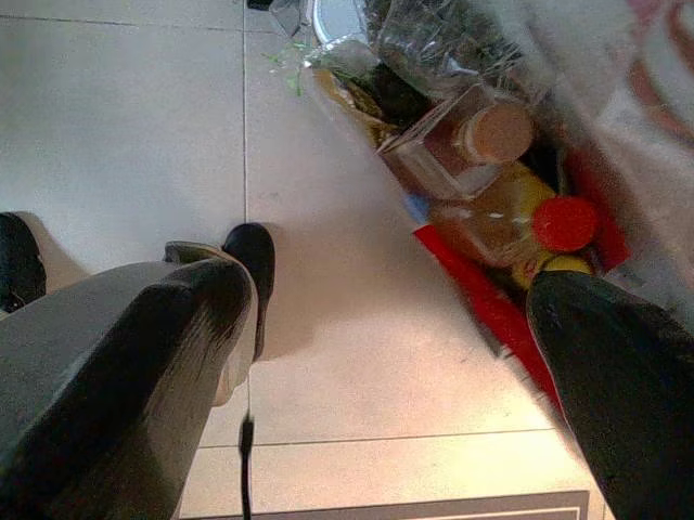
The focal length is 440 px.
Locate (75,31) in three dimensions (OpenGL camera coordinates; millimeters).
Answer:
(-354, 291, -571)

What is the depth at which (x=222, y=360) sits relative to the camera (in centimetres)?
9.3

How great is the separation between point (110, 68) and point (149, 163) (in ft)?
0.43

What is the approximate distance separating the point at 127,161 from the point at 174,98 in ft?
0.36

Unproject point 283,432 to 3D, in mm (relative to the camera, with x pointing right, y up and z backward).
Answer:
(-102, -285, -702)

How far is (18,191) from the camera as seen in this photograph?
1.949ft

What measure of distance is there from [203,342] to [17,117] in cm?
68.1

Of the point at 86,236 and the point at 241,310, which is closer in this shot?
the point at 241,310

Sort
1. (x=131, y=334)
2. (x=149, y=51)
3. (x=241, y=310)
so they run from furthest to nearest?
(x=149, y=51)
(x=241, y=310)
(x=131, y=334)

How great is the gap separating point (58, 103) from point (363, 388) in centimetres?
59.6

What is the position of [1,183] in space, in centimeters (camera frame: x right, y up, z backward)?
(-46.7, 9.6, -59.2)

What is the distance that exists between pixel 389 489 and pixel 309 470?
13.9 cm

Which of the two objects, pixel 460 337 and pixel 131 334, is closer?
pixel 131 334

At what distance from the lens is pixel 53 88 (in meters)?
0.58

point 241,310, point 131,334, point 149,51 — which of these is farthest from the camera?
point 149,51

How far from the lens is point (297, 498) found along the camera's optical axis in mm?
725

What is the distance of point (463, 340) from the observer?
27.57 inches

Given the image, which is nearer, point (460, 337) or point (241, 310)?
point (241, 310)

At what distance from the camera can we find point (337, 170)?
24.43 inches

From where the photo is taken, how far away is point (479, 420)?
0.73m

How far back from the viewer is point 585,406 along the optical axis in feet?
0.27

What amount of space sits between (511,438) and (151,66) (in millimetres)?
792

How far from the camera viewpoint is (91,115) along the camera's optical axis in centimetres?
58.8
